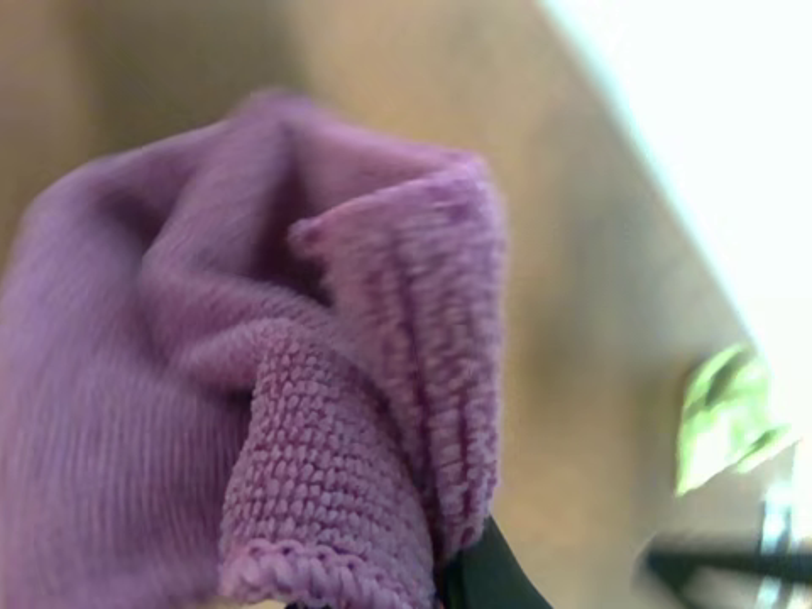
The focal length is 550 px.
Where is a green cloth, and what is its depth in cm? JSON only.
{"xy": [735, 432], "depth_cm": 55.8}
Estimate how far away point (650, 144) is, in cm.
50.3
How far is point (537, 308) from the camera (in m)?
0.368
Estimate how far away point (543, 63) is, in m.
0.368
